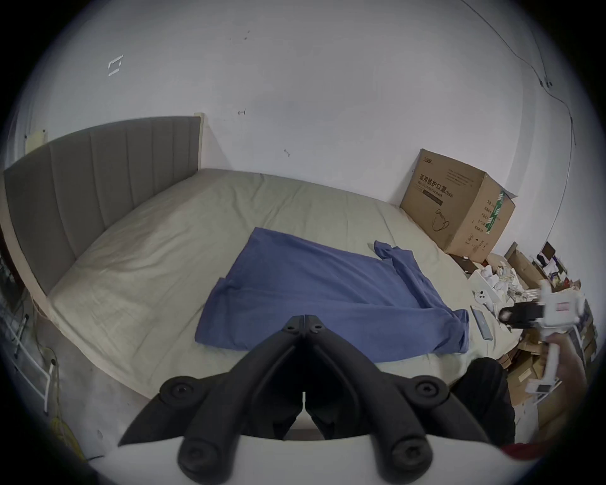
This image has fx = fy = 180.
The point at 200,322 or the point at 277,247: which one is nearer the camera? The point at 200,322.
What depth would a depth sensor at the camera report for the point at 305,293? About 0.382 metres.
For this image, determine the depth of the point at 283,297. About 0.359 metres.
distance camera the point at 291,202 About 0.782 metres.
Please report the distance between the lens and the point at 319,182. About 1.168 metres.
How far off is the point at 331,369 from whoever took this picture? About 0.064 metres.
